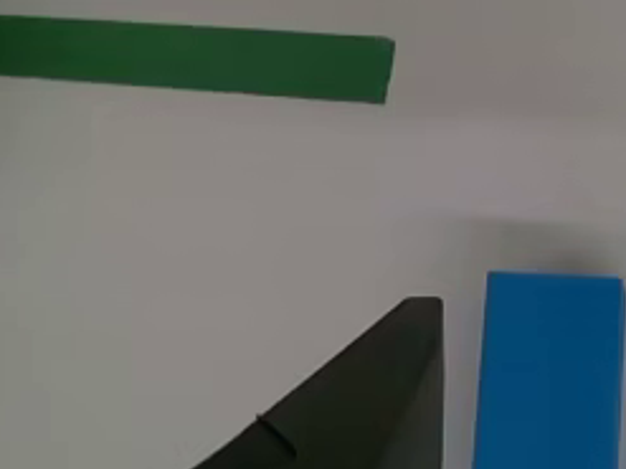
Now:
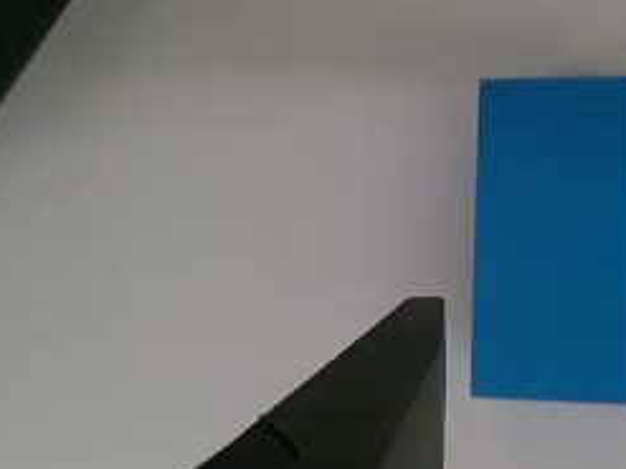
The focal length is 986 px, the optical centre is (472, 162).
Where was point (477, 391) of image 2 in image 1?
out of view
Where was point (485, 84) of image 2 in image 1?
[492, 276]
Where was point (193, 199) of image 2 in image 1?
[225, 351]
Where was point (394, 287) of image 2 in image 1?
hidden
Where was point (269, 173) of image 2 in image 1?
[295, 332]
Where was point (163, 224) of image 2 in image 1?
[196, 372]
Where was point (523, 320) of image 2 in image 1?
out of view
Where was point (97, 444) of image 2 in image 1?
out of view
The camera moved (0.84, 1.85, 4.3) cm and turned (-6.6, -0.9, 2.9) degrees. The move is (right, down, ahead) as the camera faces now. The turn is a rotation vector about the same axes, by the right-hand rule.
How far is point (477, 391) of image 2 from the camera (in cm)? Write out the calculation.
In image 1: out of view, so can't triangulate
Depth ≈ 23.4 cm
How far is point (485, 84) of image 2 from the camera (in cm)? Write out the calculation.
In image 1: (492, 276)
Lens distortion: small
Corrected for the turn = (492, 276) rotated by (6.6, 0.9, -2.9) degrees = (510, 160)
Parallax in y = 160 - 84 = 76 px
Pixels from centre = 160 - 162 = -2 px
Depth = (focal length × move down - pixels from centre × move ahead) / parallax = (986 × 1.85 - (-2) × 4.3) / 76 = (1824.1 - (-8.6)) / 76 = 1832.7 / 76 = 24.1 cm
